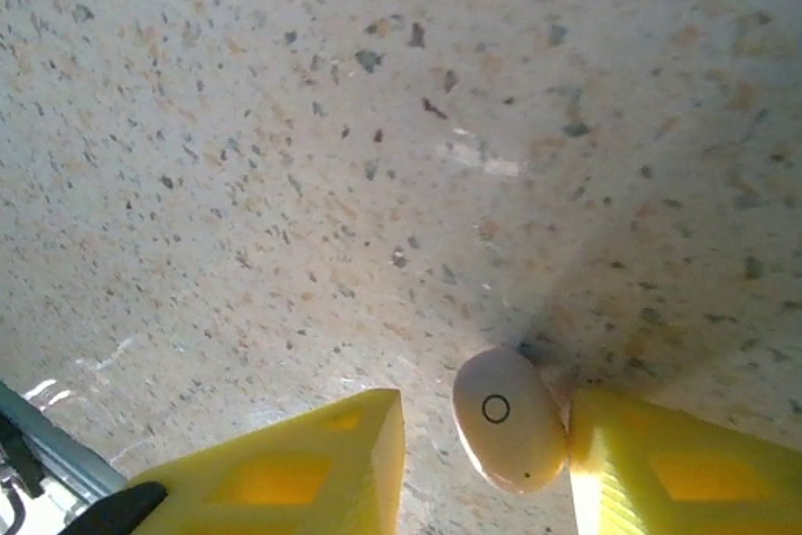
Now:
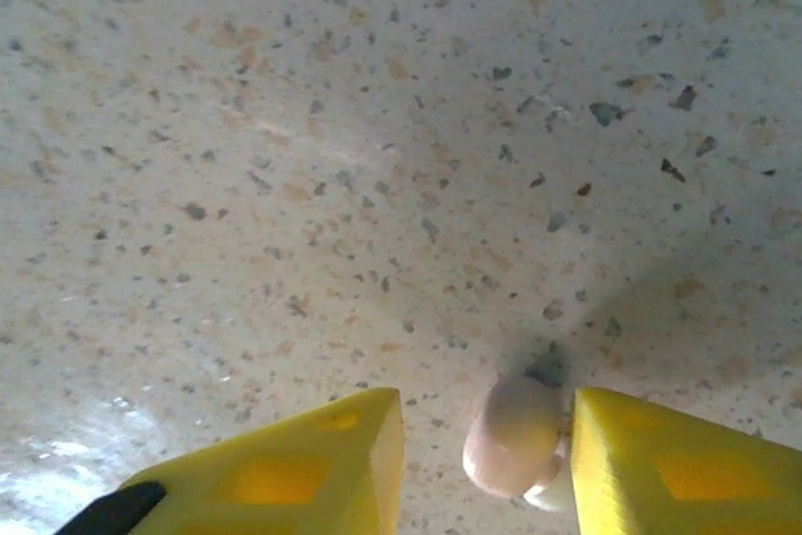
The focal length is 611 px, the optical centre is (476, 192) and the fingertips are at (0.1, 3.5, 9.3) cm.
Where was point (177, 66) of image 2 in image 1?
[124, 66]
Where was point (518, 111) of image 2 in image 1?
[311, 69]
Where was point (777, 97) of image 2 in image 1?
[485, 21]
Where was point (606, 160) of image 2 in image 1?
[384, 105]
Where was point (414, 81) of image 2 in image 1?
[244, 54]
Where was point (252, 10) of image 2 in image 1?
[145, 13]
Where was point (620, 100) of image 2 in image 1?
[374, 46]
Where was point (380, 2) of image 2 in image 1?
out of view
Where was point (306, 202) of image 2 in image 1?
[220, 167]
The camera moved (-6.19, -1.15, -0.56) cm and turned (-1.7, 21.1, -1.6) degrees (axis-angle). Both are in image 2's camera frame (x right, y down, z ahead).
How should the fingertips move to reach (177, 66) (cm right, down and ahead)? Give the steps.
Same point in image 1: (124, 66)
Lens distortion: small
With the camera's turn undone = (124, 66) rotated by (1.7, -21.1, 1.6) degrees = (-279, -22)
Shift in x = -279 - 177 = -456 px
Pixels from centre = -279 - 476 = -755 px
Depth = (focal length · move right - pixels from centre · move ahead) / shift = (611 · (-6.19) - (-755) · (-0.56)) / (-456) = (-3782.09 - 422.8) / (-456) = -4204.89 / (-456) = 9.2 cm
Right of the camera = (x - centre x) · depth / focal length = (177 - 476) · 9.2 / 611 = -4.5 cm
Down from the camera = (y - centre y) · depth / focal length = (66 - 192) · 9.2 / 611 = -1.9 cm
From the fingertips = (right, down, depth) - fingertips = (-4.5, -1.9, 9.2) - (0.1, 3.5, 9.3) = (-4.6, -5.4, -0.1) cm
Between the fingers? no
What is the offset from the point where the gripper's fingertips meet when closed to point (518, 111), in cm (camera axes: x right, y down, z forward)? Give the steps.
Same point in image 1: (311, 69)
Lens distortion: small
With the camera's turn undone = (311, 69) rotated by (1.7, -21.1, 1.6) degrees = (31, 15)
Shift in x = 31 - 518 = -487 px
Pixels from centre = 31 - 476 = -445 px
Depth = (focal length · move right - pixels from centre · move ahead) / shift = (611 · (-6.19) - (-445) · (-0.56)) / (-487) = (-3782.09 - 249.2) / (-487) = -4031.29 / (-487) = 8.3 cm
Right of the camera = (x - centre x) · depth / focal length = (518 - 476) · 8.3 / 611 = 0.6 cm
Down from the camera = (y - centre y) · depth / focal length = (111 - 192) · 8.3 / 611 = -1.1 cm
From the fingertips = (right, down, depth) - fingertips = (0.6, -1.1, 8.3) - (0.1, 3.5, 9.3) = (0.5, -4.6, -1.0) cm
Between the fingers? no
